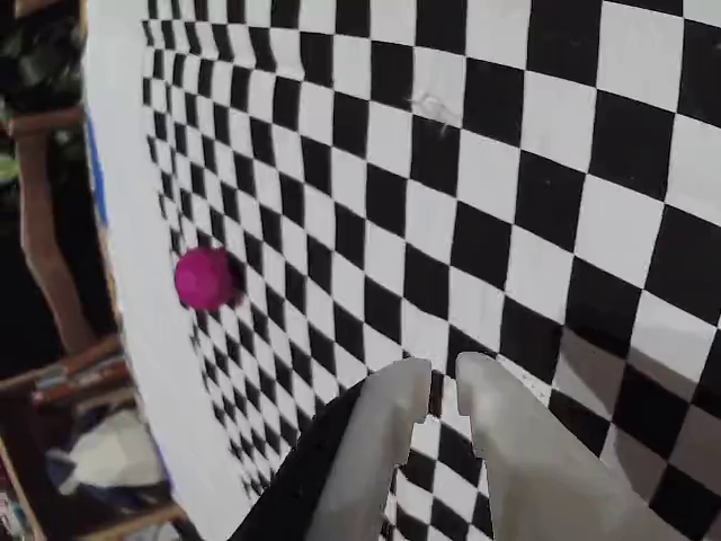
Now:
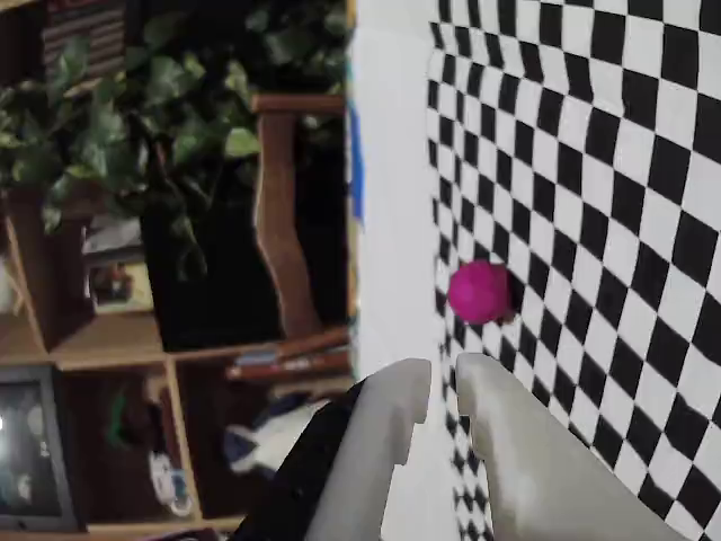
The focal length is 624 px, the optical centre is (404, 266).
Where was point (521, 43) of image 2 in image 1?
[213, 26]
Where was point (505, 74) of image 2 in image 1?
[202, 60]
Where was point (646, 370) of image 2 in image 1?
[367, 331]
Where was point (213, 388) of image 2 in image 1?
[25, 416]
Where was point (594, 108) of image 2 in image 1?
[277, 77]
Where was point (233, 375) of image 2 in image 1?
[39, 400]
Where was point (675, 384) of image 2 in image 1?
[398, 341]
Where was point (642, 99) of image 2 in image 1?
[319, 58]
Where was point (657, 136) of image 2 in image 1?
[336, 93]
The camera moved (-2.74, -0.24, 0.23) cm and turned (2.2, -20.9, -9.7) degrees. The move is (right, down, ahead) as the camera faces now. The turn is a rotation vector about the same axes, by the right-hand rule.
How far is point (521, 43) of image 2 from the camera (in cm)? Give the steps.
Same point in image 1: (213, 26)
Lens distortion: too large to triangulate
Depth by eye ≈ 26.7 cm
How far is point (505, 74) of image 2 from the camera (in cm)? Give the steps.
Same point in image 1: (202, 60)
Lens distortion: too large to triangulate
Depth by eye ≈ 29.3 cm
